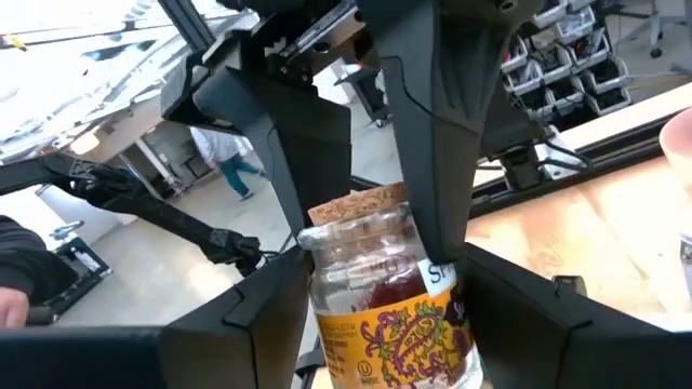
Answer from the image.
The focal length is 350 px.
Question: Give the 3D distance separating the spot at pixel (562,168) and the spot at pixel (426,347). Give it in mm. Roughly is fine. Leave out the unit.
Answer: 576

Question: By how much does the camera's distance to the spot at pixel (625,187) exceed its distance to the spot at pixel (293,359)? Give it in mm. Roughly is fine. Leave out the unit.
Answer: 394

Question: Find the depth of the spot at pixel (406,59). Give it in mm. Roughly is fine. Leave out the unit.
Answer: 85

